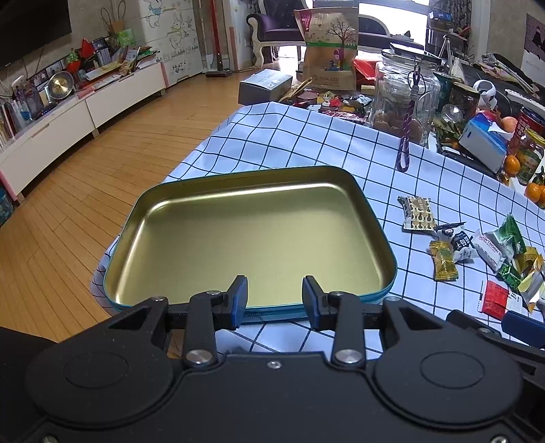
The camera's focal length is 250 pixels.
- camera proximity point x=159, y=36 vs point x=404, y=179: Point x=404, y=179.
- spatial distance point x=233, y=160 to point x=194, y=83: 201.4 cm.
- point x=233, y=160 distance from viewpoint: 41.7 cm.
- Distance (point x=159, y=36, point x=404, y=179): 232.1 cm.
